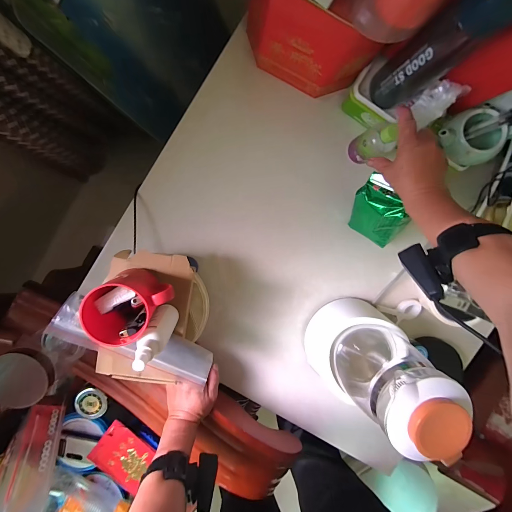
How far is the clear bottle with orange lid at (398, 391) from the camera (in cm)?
43.1
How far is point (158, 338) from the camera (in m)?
0.35
